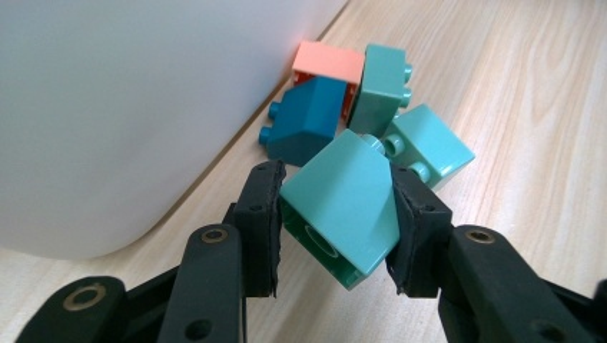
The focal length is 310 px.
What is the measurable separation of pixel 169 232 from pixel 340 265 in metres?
0.081

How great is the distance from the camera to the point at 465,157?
12.4 centimetres

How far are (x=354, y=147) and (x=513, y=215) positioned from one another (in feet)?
0.339

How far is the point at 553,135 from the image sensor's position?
0.172 meters

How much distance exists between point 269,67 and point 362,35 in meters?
0.089

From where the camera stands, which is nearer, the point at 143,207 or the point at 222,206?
the point at 143,207

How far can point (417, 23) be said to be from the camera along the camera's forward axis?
0.686ft

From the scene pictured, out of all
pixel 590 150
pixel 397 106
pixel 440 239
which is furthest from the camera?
pixel 590 150

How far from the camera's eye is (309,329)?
4.74 inches

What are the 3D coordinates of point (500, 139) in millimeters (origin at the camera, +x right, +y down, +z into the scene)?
(108, -18, 169)

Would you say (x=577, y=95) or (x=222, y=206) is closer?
(x=222, y=206)

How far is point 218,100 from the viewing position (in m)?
0.118

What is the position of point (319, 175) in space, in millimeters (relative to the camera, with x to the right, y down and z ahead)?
(5, 1, 92)

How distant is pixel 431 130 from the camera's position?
12.9 cm

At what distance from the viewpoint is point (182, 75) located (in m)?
0.094

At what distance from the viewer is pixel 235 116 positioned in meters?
0.136

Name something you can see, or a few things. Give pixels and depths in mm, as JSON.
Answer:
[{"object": "teal brick", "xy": [342, 210], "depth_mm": 87}]

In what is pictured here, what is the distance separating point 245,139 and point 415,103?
0.098 metres
